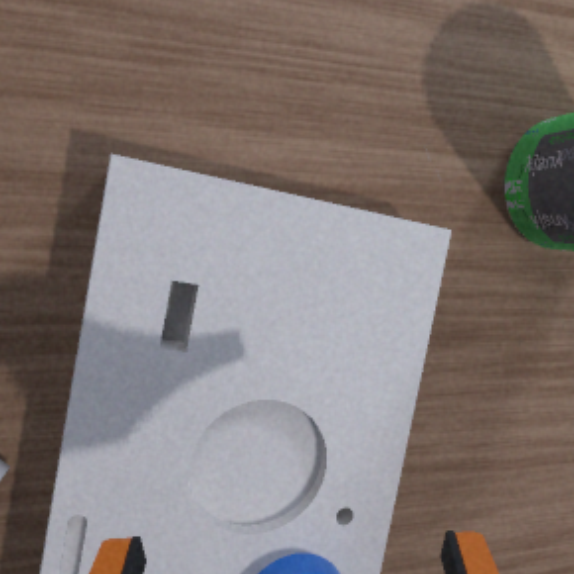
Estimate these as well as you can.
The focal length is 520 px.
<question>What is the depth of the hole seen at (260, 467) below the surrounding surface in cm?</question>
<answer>0.6</answer>
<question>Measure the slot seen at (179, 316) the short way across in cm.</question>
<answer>1.0</answer>
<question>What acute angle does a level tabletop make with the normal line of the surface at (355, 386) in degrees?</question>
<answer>90</answer>
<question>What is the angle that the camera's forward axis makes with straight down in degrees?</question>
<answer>16</answer>
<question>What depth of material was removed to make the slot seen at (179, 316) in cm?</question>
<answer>1.6</answer>
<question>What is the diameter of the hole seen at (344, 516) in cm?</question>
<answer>0.8</answer>
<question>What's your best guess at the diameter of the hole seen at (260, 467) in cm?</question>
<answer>5.5</answer>
